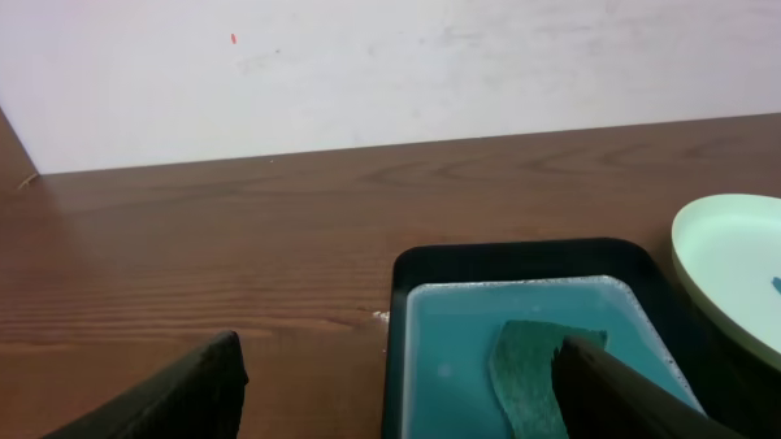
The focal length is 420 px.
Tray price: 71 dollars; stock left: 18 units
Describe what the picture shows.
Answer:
A gripper's two dark fingers reach over a brown wooden table holding a black tray with a blue inside and a dark green item in it, next to a pale green dish, with a white wall behind.
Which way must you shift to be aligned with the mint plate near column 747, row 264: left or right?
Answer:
Right.
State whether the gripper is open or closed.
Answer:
It is open.
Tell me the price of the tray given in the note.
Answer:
The tray costs 71 dollars.
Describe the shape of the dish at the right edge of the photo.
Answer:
The dish looks round, with part of it cut off by the edge of the photo.
